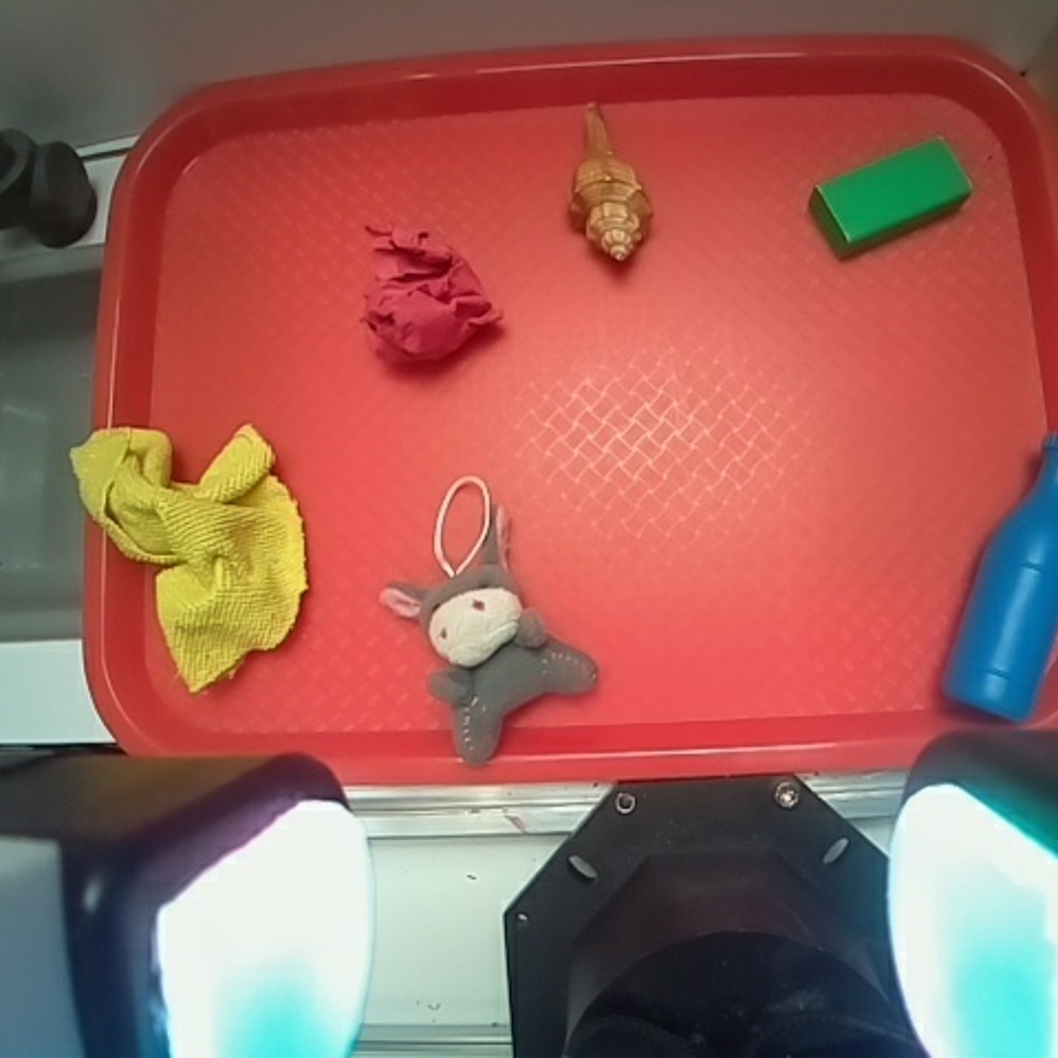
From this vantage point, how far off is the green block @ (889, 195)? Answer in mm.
approx. 293 mm
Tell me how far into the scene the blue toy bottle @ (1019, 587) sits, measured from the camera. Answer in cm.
approx. 25.8 cm
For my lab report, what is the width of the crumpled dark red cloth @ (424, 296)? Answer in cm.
approx. 4.8 cm
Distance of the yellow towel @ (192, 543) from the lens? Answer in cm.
approx. 27.2 cm
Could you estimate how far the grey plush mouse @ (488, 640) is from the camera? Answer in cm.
approx. 24.9 cm
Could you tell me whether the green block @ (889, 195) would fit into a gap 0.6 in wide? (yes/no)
no
